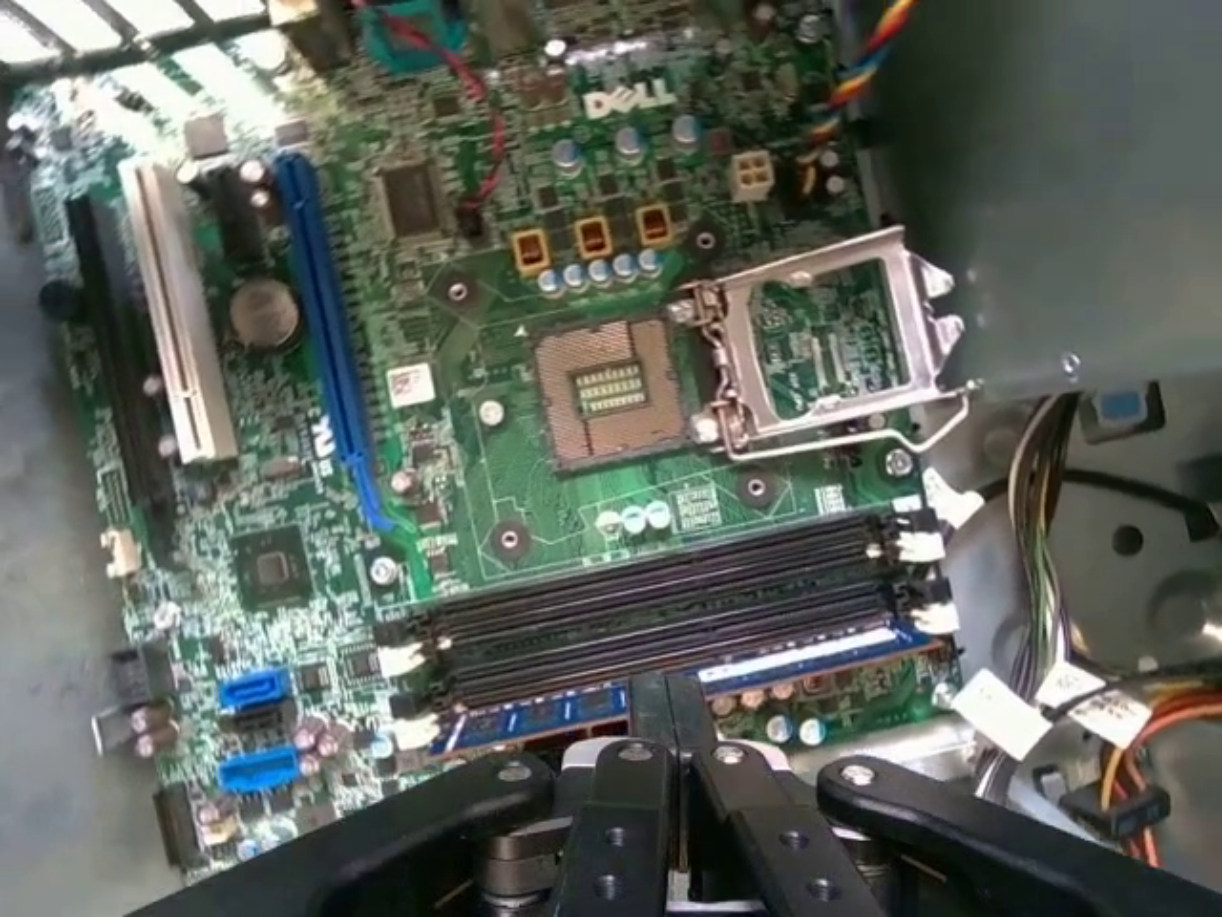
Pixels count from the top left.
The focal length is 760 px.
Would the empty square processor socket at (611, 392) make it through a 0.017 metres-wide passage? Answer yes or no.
no

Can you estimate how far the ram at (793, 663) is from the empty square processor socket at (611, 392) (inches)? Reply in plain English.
From the empty square processor socket at (611, 392) to the ram at (793, 663) it is 3.6 inches.

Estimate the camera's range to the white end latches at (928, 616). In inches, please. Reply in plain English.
Measured from the camera, the white end latches at (928, 616) is 8.3 inches away.

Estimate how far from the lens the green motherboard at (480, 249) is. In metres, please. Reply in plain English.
The distance from the camera to the green motherboard at (480, 249) is 0.225 metres.

